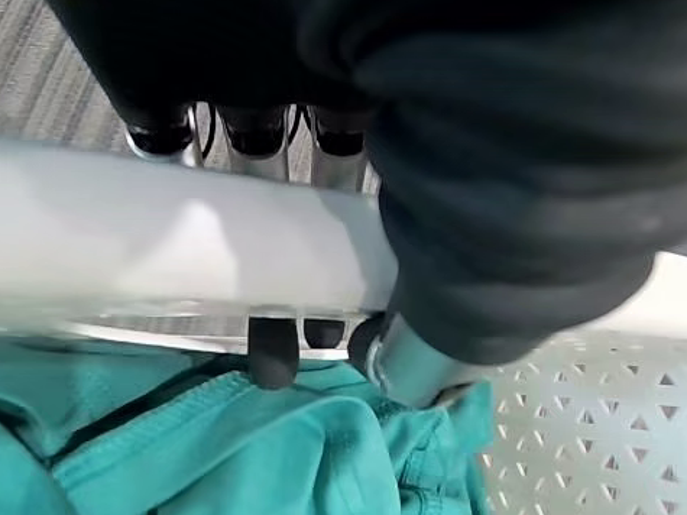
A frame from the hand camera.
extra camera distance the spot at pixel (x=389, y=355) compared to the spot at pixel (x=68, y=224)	2.6 centimetres
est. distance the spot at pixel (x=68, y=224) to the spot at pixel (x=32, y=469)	8.1 centimetres
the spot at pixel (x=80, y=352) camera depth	12.5 centimetres
